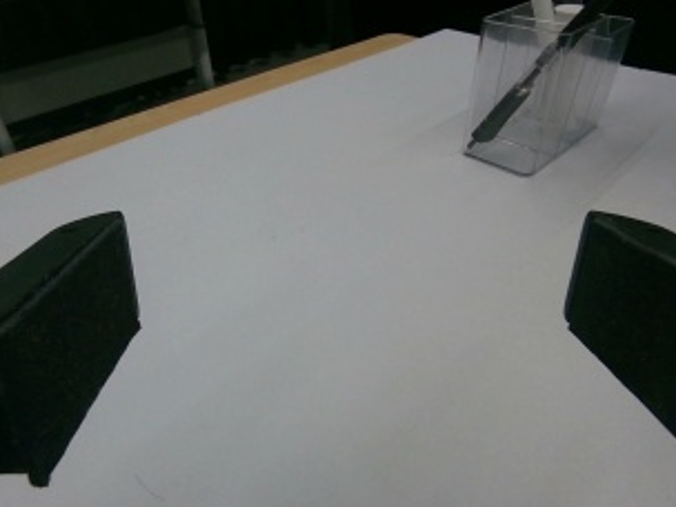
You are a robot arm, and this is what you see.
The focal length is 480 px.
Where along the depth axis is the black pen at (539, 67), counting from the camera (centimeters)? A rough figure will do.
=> 32 cm
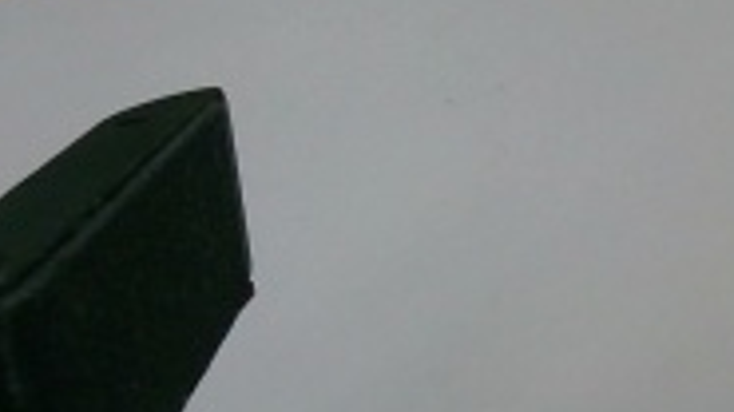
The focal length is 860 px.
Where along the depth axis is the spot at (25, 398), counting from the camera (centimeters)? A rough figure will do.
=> 7 cm
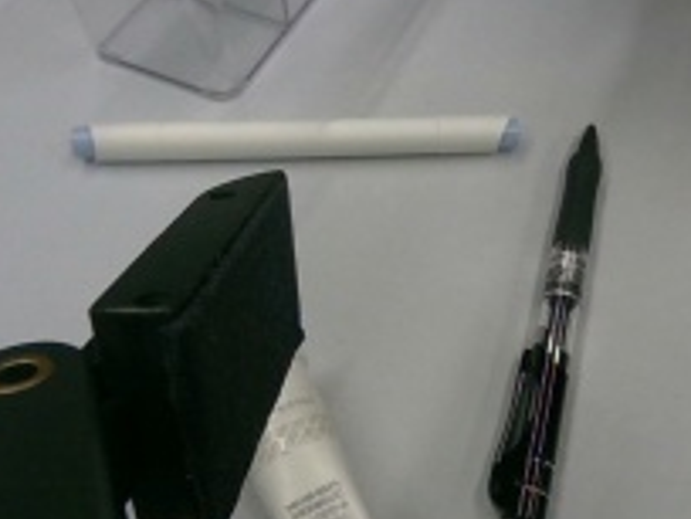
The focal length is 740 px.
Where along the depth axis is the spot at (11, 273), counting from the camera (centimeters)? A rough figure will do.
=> 24 cm
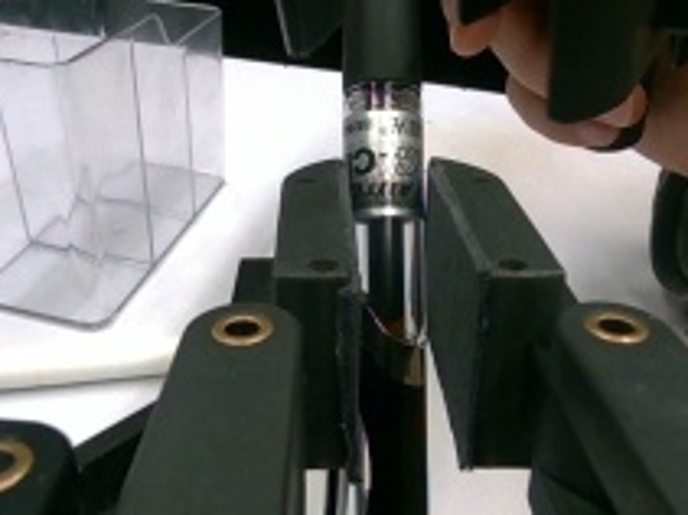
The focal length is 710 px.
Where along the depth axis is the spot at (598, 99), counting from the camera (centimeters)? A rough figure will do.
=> 10 cm
